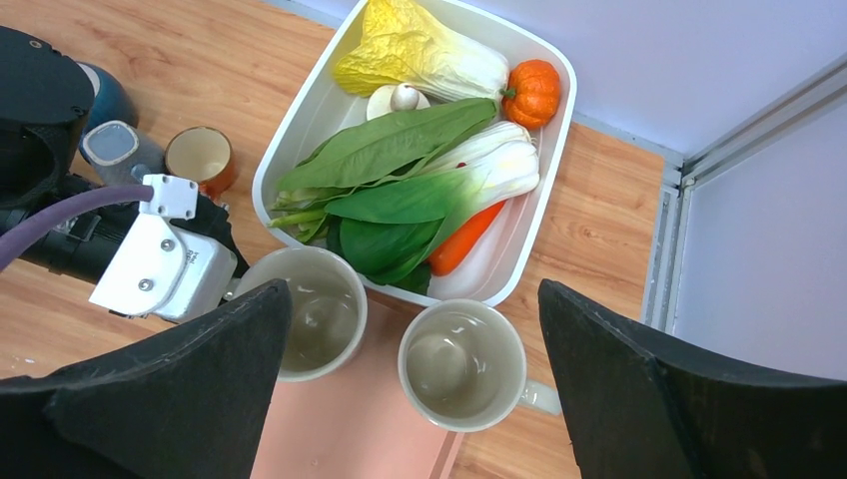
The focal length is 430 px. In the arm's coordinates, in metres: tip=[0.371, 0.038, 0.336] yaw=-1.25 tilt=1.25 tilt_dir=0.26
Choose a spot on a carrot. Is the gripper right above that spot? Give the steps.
Carrot: at (448, 254)
Going straight down, the gripper lands at: (366, 363)
Offset right in the image ~ 0.080 m
Offset up in the image ~ 0.108 m
Image right, in the arm's axes = (cos(yaw), sin(yaw)) = (cos(-1.25), sin(-1.25)) = (0.315, -0.949)
Image up, in the arm's axes = (-sin(yaw), cos(yaw)) = (0.949, 0.315)
Move = offset right * image right + offset up * image up = 0.080 * (0.315, -0.949) + 0.108 * (0.949, 0.315) = (0.128, -0.042) m
New position = tip + move = (0.371, 0.038) + (0.128, -0.042) = (0.499, -0.004) m
Length of the move = sqrt(0.128**2 + (-0.042)**2) = 0.135 m
Lined up (within 0.02 m)? 0.135 >= 0.02, so no
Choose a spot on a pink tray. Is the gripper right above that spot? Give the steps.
Pink tray: at (345, 431)
Going straight down, the gripper lands at: (366, 363)
Offset right in the image ~ -0.018 m
Offset up in the image ~ -0.063 m
Image right, in the arm's axes = (cos(yaw), sin(yaw)) = (cos(-1.25), sin(-1.25)) = (0.315, -0.949)
Image up, in the arm's axes = (-sin(yaw), cos(yaw)) = (0.949, 0.315)
Move = offset right * image right + offset up * image up = -0.018 * (0.315, -0.949) + (-0.063) * (0.949, 0.315) = (-0.065, -0.003) m
New position = tip + move = (0.371, 0.038) + (-0.065, -0.003) = (0.306, 0.035) m
Length of the move = sqrt((-0.065)**2 + (-0.003)**2) = 0.065 m
Lined up (within 0.02 m)? 0.065 >= 0.02, so no
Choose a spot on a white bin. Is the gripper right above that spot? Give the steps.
White bin: at (328, 110)
Going straight down, the gripper lands at: (366, 363)
Offset right in the image ~ -0.057 m
Offset up in the image ~ 0.281 m
Image right, in the arm's axes = (cos(yaw), sin(yaw)) = (cos(-1.25), sin(-1.25)) = (0.315, -0.949)
Image up, in the arm's axes = (-sin(yaw), cos(yaw)) = (0.949, 0.315)
Move = offset right * image right + offset up * image up = -0.057 * (0.315, -0.949) + 0.281 * (0.949, 0.315) = (0.249, 0.143) m
New position = tip + move = (0.371, 0.038) + (0.249, 0.143) = (0.620, 0.181) m
Length of the move = sqrt(0.249**2 + 0.143**2) = 0.287 m
Lined up (within 0.02 m)? 0.287 >= 0.02, so no
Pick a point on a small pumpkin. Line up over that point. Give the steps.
Small pumpkin: at (533, 92)
Going straight down, the gripper lands at: (366, 363)
Offset right in the image ~ 0.175 m
Offset up in the image ~ 0.295 m
Image right, in the arm's axes = (cos(yaw), sin(yaw)) = (cos(-1.25), sin(-1.25)) = (0.315, -0.949)
Image up, in the arm's axes = (-sin(yaw), cos(yaw)) = (0.949, 0.315)
Move = offset right * image right + offset up * image up = 0.175 * (0.315, -0.949) + 0.295 * (0.949, 0.315) = (0.335, -0.073) m
New position = tip + move = (0.371, 0.038) + (0.335, -0.073) = (0.706, -0.035) m
Length of the move = sqrt(0.335**2 + (-0.073)**2) = 0.343 m
Lined up before the move (within 0.02 m)? 0.343 >= 0.02, so no
